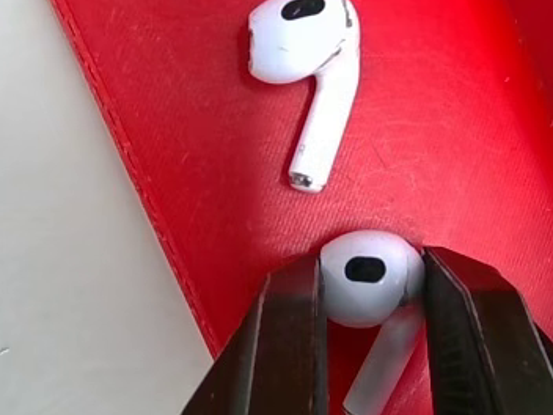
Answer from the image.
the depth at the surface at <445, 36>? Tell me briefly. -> Depth: 11.2 centimetres.
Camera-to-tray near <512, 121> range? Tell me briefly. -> 11.2 centimetres, roughly.
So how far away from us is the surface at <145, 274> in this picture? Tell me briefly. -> Roughly 10.6 centimetres.
